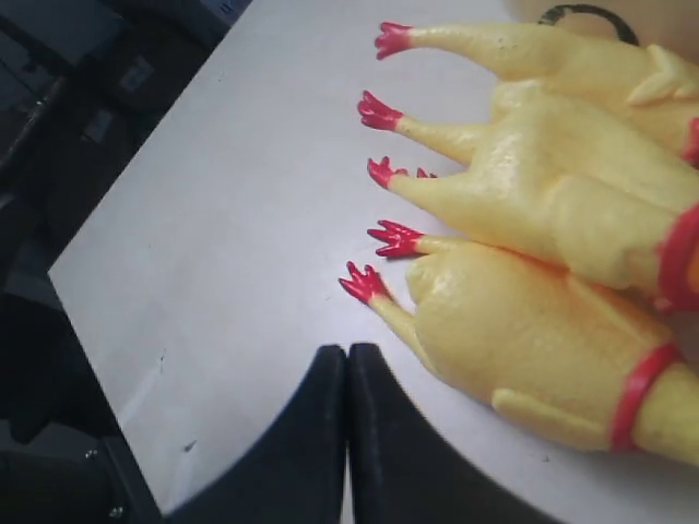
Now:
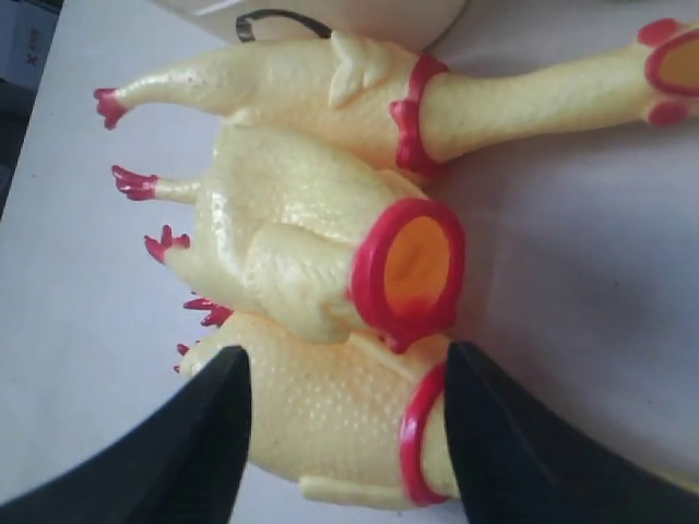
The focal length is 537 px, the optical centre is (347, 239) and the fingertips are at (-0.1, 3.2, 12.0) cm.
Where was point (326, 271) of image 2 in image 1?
[645, 224]
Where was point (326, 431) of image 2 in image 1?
[547, 360]
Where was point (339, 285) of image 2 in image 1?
[653, 238]
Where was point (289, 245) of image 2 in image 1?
[603, 195]
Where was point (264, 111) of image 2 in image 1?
[557, 88]
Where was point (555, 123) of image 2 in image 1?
out of view
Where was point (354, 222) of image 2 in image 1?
[675, 194]
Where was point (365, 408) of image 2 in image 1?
[596, 353]
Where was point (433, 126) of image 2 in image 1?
out of view
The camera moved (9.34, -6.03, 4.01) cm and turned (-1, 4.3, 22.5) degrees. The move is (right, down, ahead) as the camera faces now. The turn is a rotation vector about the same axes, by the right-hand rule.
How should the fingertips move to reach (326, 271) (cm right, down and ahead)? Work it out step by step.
In image 1: (645, 224)
Lens distortion: small
Corrected for the turn = (645, 224) rotated by (1, -4.3, -22.5) degrees = (567, 114)
Parallax in x = 567 - 326 = 241 px
Pixels from centre = 567 - 347 = 220 px
Depth = (focal length * move right - pixels from centre * move ahead) / parallax = (537 * 9.34 - 220 * 4.01) / 241 = (5015.58 - 882.2) / 241 = 4133.38 / 241 = 17.2 cm
Right of the camera = (x - centre x) * depth / focal length = (326 - 347) * 17.2 / 537 = -0.7 cm
Down from the camera = (y - centre y) * depth / focal length = (271 - 239) * 17.2 / 537 = 1.0 cm
From the fingertips = (right, down, depth) - fingertips = (-0.7, 1.0, 17.2) - (-0.1, 3.2, 12.0) = (-0.6, -2.2, 5.2) cm
If I closed now, would that point be between the fingertips? no
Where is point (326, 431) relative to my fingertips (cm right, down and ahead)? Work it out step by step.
In image 1: (547, 360)
Lens distortion: small
Corrected for the turn = (547, 360) rotated by (1, -4.3, -22.5) degrees = (531, 272)
Parallax in x = 531 - 326 = 205 px
Pixels from centre = 531 - 347 = 184 px
Depth = (focal length * move right - pixels from centre * move ahead) / parallax = (537 * 9.34 - 184 * 4.01) / 205 = (5015.58 - 737.84) / 205 = 4277.74 / 205 = 20.9 cm
Right of the camera = (x - centre x) * depth / focal length = (326 - 347) * 20.9 / 537 = -0.8 cm
Down from the camera = (y - centre y) * depth / focal length = (431 - 239) * 20.9 / 537 = 7.5 cm
From the fingertips = (right, down, depth) - fingertips = (-0.8, 7.5, 20.9) - (-0.1, 3.2, 12.0) = (-0.7, 4.3, 8.9) cm
If I closed now, would that point be between the fingertips? no
